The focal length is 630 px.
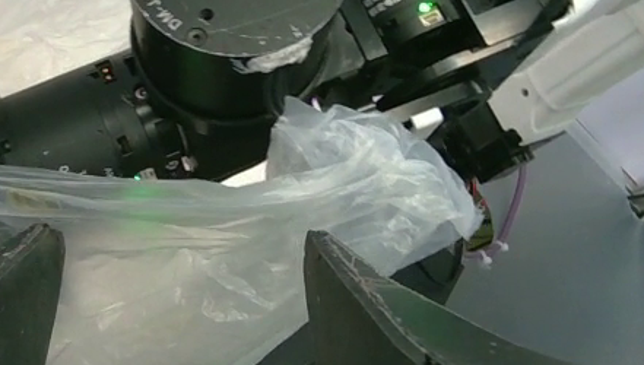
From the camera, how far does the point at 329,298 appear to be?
12.3 cm

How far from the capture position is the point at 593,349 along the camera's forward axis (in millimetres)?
715

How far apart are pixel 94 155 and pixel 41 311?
0.077m

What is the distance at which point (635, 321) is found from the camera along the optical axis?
776 millimetres

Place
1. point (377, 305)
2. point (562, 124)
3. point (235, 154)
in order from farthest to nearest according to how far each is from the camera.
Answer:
point (562, 124) > point (235, 154) > point (377, 305)

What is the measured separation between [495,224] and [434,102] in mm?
500

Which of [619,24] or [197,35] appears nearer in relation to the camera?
[197,35]

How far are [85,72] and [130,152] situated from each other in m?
0.035

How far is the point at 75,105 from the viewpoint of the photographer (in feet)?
0.642

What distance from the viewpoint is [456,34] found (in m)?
0.226

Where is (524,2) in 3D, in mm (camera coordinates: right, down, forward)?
(67, -61, 229)

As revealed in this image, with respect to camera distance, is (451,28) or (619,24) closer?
(451,28)

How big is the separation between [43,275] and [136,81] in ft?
0.306

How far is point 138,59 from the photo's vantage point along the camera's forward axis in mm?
174

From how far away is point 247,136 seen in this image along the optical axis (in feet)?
0.652

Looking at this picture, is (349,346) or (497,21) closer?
(349,346)

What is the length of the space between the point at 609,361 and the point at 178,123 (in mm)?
658

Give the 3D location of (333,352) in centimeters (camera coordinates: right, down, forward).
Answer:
(0.2, 3.1, 12.0)

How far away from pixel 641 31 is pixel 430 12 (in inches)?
10.38

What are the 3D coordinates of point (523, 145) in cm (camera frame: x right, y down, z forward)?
(16.1, -3.1, 55.7)

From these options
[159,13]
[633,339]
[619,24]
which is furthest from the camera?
[633,339]

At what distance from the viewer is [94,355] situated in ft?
0.596

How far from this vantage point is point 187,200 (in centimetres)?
16.3
